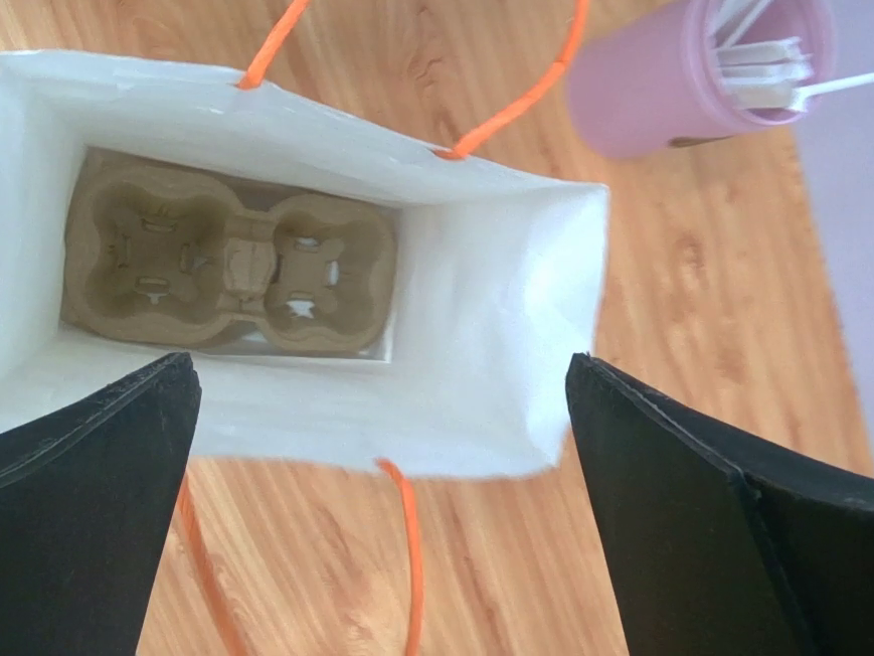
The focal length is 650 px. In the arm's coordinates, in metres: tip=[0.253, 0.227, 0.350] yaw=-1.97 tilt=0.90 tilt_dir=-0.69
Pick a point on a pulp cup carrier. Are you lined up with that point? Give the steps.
Pulp cup carrier: pixel (227, 271)
Going straight down, the gripper lands at: (244, 305)
Offset right in the picture ~ -0.011 m
Offset up in the picture ~ 0.021 m
Picture right, in the arm's axes = (cos(yaw), sin(yaw)) = (cos(-1.97), sin(-1.97)) = (-0.389, -0.921)
Picture up, in the arm's axes = (-sin(yaw), cos(yaw)) = (0.921, -0.389)
Move = offset right * picture right + offset up * picture up = -0.011 * (-0.389, -0.921) + 0.021 * (0.921, -0.389) = (0.024, 0.002) m
Goal = tip + move = (0.253, 0.227) + (0.024, 0.002) = (0.277, 0.229) m
Distance to move = sqrt(0.024**2 + 0.002**2) = 0.024 m
Lined up (within 0.02 m)? 0.024 >= 0.02, so no
